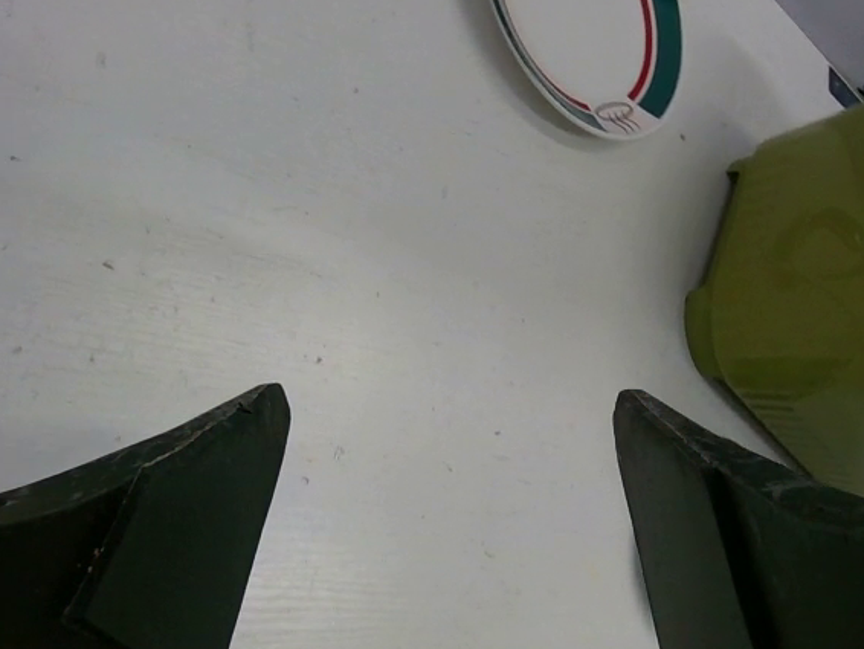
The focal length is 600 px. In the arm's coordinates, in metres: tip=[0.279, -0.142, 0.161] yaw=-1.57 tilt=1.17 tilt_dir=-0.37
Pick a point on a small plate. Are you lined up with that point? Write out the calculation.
Small plate: at (591, 29)
Where the gripper would land if lowered straight down: (246, 408)
Gap right in the picture ≈ 0.210 m
Gap up in the picture ≈ 0.261 m
Picture right, in the arm's axes = (cos(yaw), sin(yaw)) = (cos(-1.57), sin(-1.57)) = (0.001, -1.000)
Picture up, in the arm's axes = (-sin(yaw), cos(yaw)) = (1.000, 0.001)
Move = gap right × picture right + gap up × picture up = 0.210 × (0.001, -1.000) + 0.261 × (1.000, 0.001) = (0.261, -0.210) m
Goal = tip + move = (0.279, -0.142) + (0.261, -0.210) = (0.540, -0.352) m
Length of the move = √(0.261² + (-0.210)²) = 0.335 m
Lined up (within 0.02 m)? 0.335 ≥ 0.02, so no
